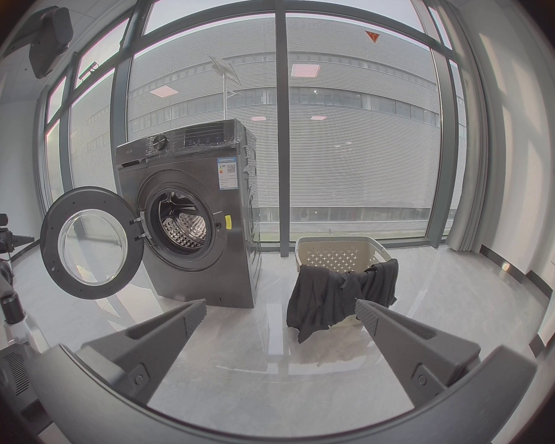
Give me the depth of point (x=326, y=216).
125.9 cm
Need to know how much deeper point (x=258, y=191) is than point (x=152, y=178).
66.9 cm
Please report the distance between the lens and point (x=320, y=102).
95.5 cm
